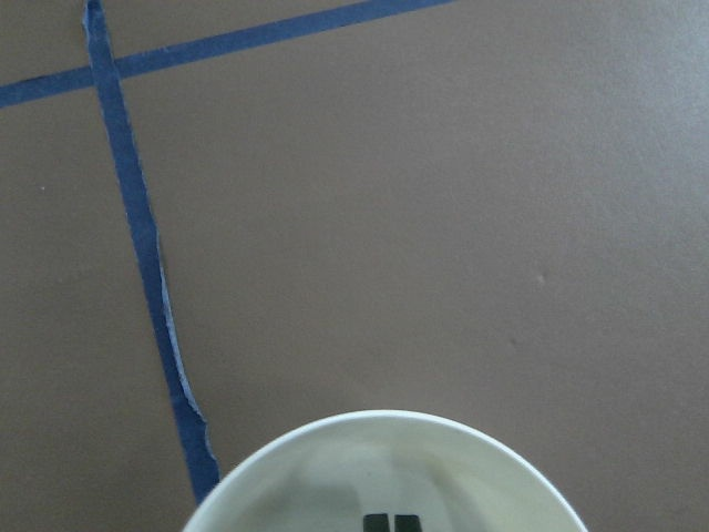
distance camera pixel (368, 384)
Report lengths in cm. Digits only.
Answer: 19.0
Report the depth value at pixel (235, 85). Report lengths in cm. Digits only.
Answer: 21.7
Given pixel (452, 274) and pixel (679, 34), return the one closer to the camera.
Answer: pixel (452, 274)
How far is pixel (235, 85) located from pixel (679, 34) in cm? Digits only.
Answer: 20.6
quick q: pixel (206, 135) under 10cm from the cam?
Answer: Nope
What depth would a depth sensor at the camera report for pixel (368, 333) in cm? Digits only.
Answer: 19.5
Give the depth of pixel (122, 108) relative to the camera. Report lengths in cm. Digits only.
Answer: 21.2
